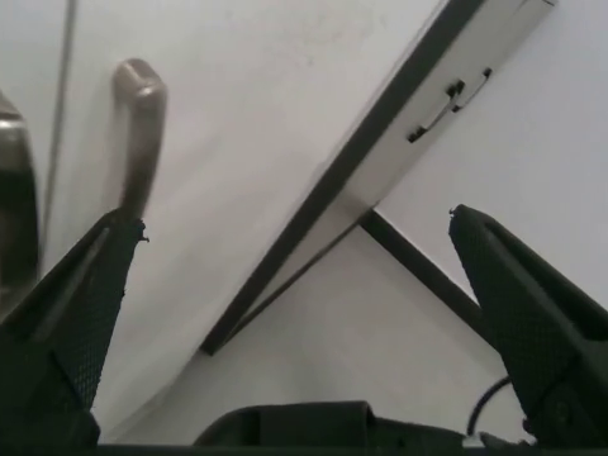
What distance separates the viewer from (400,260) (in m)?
1.289

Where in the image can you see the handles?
[141,127]

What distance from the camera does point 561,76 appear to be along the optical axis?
0.885 meters

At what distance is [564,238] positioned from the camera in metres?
1.030

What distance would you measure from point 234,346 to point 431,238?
2.120 feet

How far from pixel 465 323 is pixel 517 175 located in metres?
0.528

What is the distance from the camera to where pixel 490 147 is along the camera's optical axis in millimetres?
1010

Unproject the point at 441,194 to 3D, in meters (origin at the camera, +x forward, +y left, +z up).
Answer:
(1.122, -0.359, 0.089)

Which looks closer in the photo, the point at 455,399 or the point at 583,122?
the point at 583,122

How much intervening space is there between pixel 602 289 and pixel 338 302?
0.634 meters

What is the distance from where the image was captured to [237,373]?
82.4 centimetres

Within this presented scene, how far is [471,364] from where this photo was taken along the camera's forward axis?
1.246 m

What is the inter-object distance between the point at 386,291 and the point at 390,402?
32.9 centimetres

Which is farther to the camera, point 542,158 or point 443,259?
point 443,259

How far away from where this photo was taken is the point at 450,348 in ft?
4.055

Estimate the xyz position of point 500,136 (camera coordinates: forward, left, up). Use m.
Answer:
(0.990, -0.452, 0.213)

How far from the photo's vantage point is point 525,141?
97.2 cm
